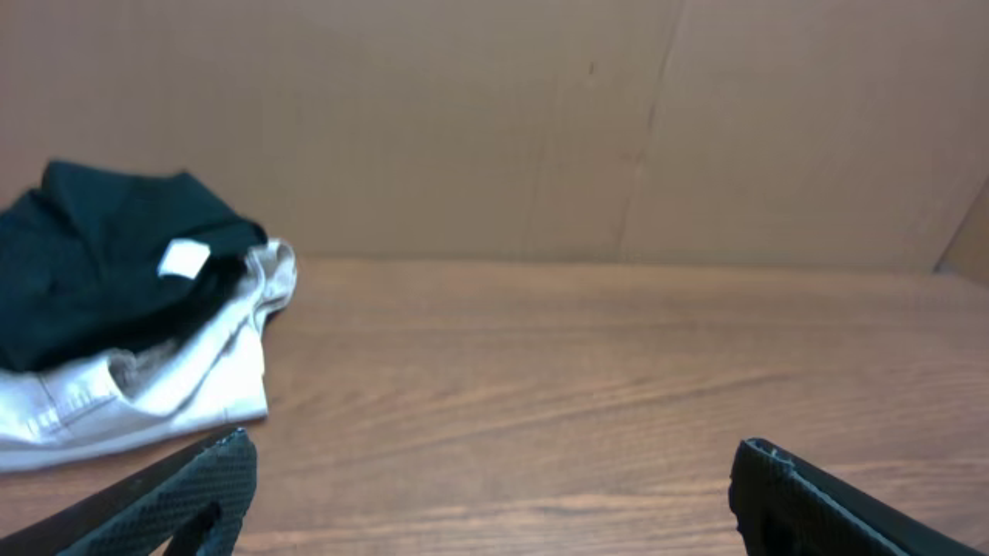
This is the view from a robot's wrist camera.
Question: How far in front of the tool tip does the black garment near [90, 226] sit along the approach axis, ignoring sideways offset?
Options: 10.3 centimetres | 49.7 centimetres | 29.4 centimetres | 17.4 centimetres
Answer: 29.4 centimetres

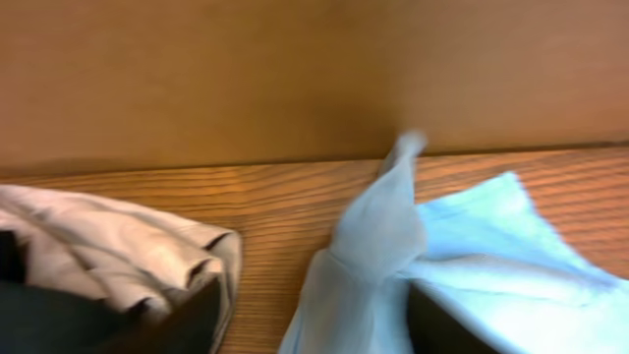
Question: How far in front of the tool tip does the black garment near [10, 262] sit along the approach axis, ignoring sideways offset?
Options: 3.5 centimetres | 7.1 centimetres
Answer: 7.1 centimetres

